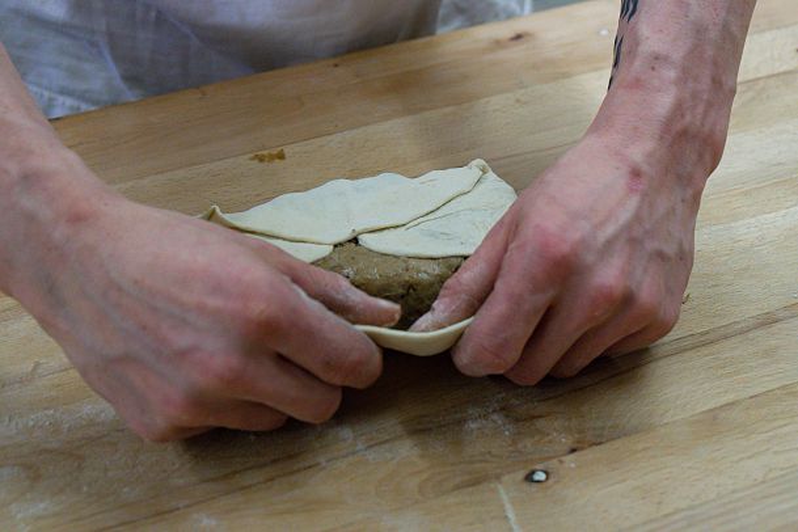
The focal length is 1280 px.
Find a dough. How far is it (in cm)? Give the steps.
Position in the image: (387, 228)
Edges: (203, 215), (489, 228)
Span in the image = √((489 − 203)² + (228 − 215)²) = 286 px
Physical span ≈ 13.3 cm
Depth = focal length × physical span ÷ span in the image = 1280 × 13.3 ÷ 286 = 59.5 cm
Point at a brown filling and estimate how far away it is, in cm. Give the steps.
Position in the image: (393, 277)
Edges: (317, 261), (440, 287)
Span in the image = √((440 − 317)² + (287 − 261)²) = 126 px
Physical span ≈ 5.6 cm
Depth = focal length × physical span ÷ span in the image = 1280 × 5.6 ÷ 126 = 56.9 cm
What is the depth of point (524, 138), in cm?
70.6
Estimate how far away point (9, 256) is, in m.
0.523
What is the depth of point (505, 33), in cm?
77.9
